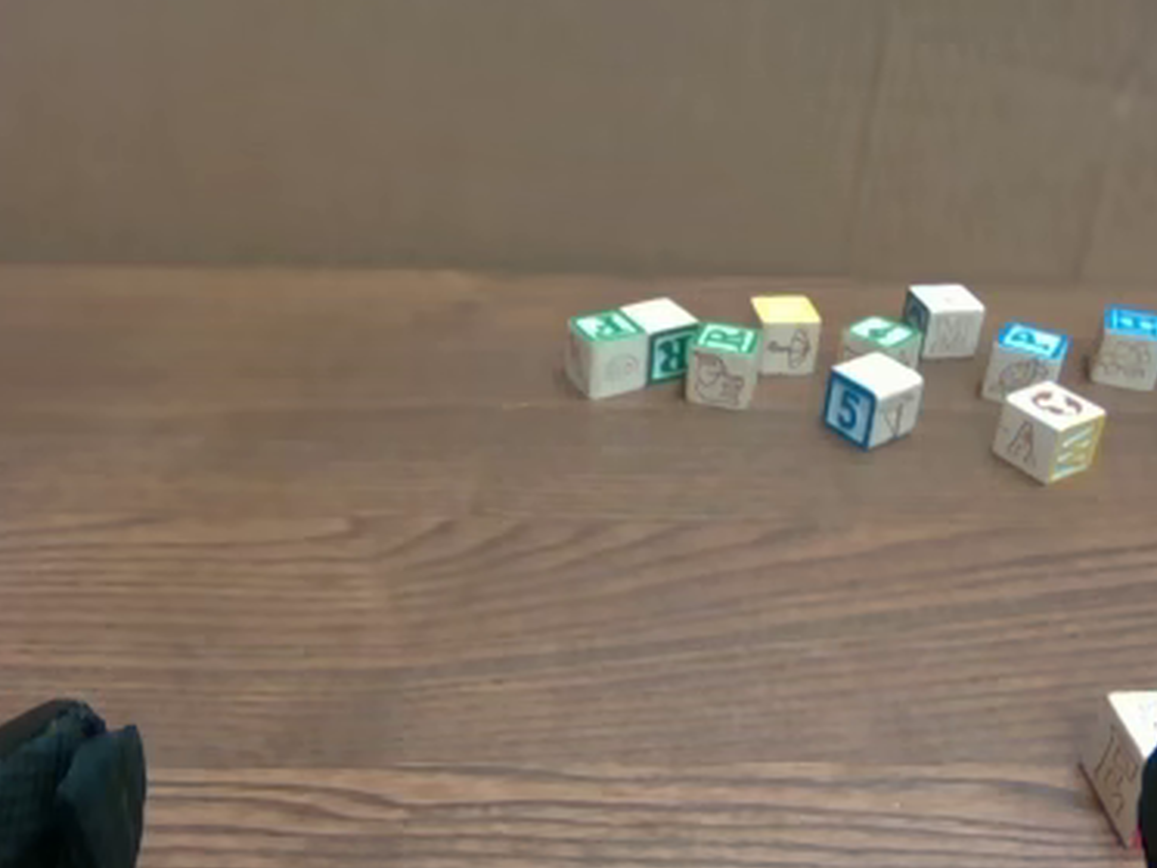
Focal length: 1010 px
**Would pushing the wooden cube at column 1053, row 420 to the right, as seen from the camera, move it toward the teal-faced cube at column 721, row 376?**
No

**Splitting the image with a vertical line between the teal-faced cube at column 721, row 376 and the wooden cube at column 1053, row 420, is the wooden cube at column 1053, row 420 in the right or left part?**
Right

